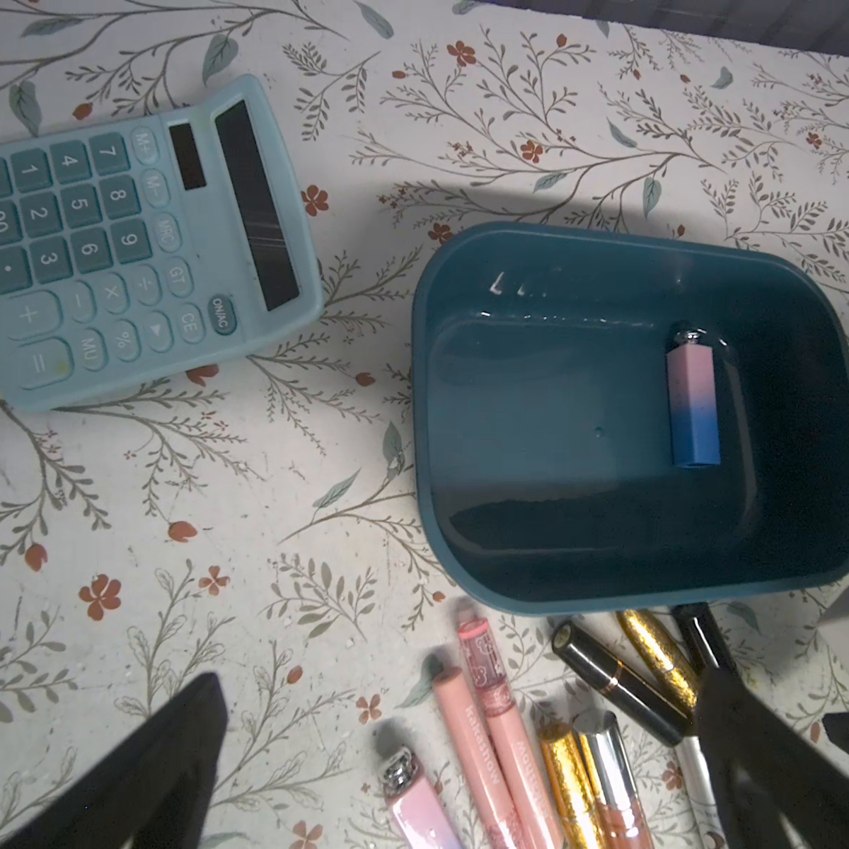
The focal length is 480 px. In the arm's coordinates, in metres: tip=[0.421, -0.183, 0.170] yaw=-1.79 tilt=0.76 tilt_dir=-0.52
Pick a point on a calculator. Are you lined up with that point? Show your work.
Calculator: at (143, 255)
Where the gripper would land if lowered vertically: (375, 609)
Offset right in the image ~ -0.115 m
Offset up in the image ~ 0.150 m
Image right, in the arm's axes = (cos(yaw), sin(yaw)) = (cos(-1.79), sin(-1.79)) = (-0.217, -0.976)
Image up, in the arm's axes = (-sin(yaw), cos(yaw)) = (0.976, -0.217)
Move = offset right * image right + offset up * image up = -0.115 * (-0.217, -0.976) + 0.150 * (0.976, -0.217) = (0.171, 0.080) m
Target = tip + move = (0.421, -0.183) + (0.171, 0.080) = (0.592, -0.103) m
Length of the move = sqrt(0.171**2 + 0.080**2) = 0.189 m
Lined up (within 0.02 m)? 0.189 >= 0.02, so no
